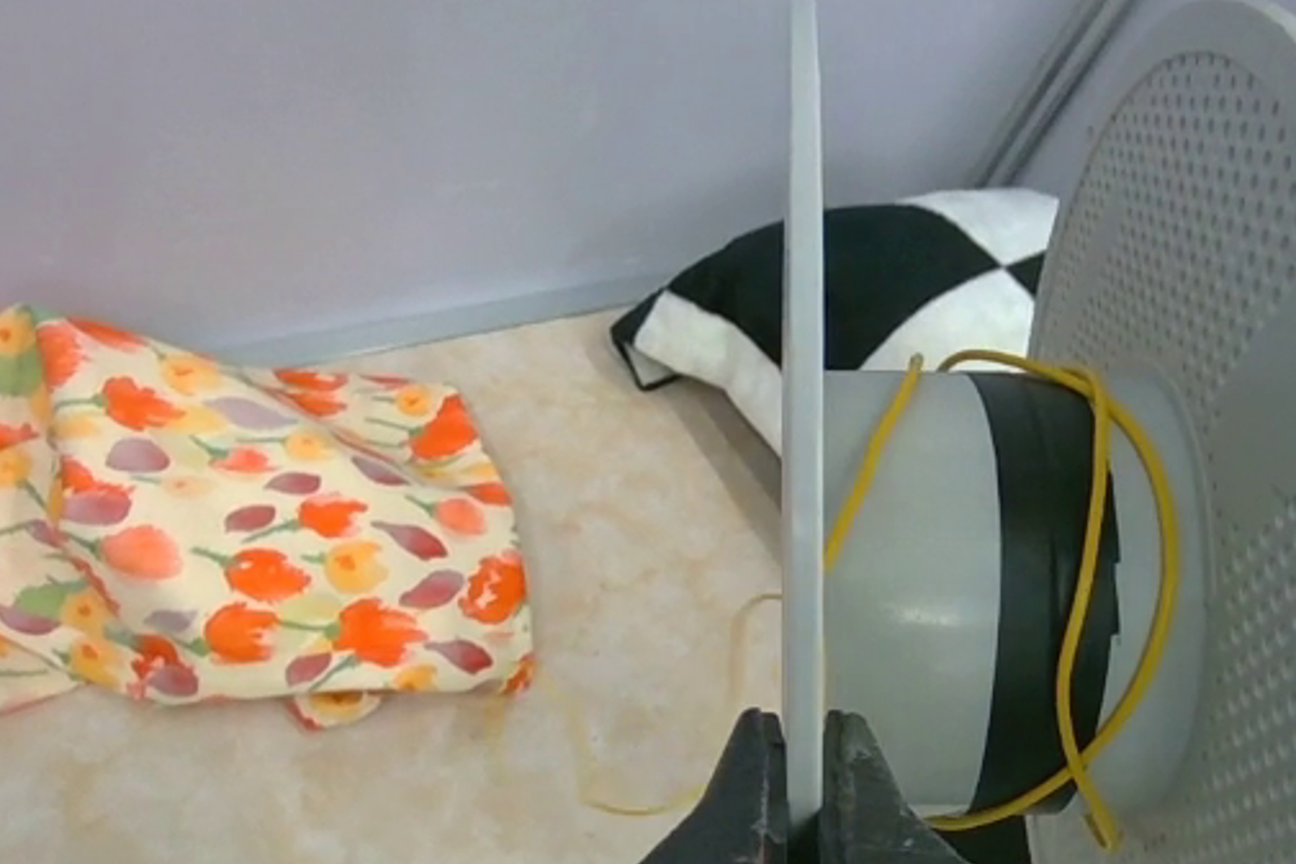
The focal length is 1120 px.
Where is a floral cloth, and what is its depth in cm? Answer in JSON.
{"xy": [160, 525], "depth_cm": 51.9}
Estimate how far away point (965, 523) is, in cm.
16.7
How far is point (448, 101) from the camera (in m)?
0.629
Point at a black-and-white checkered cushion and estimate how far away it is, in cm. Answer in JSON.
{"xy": [932, 258], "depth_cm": 69.0}
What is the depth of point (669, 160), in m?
0.771
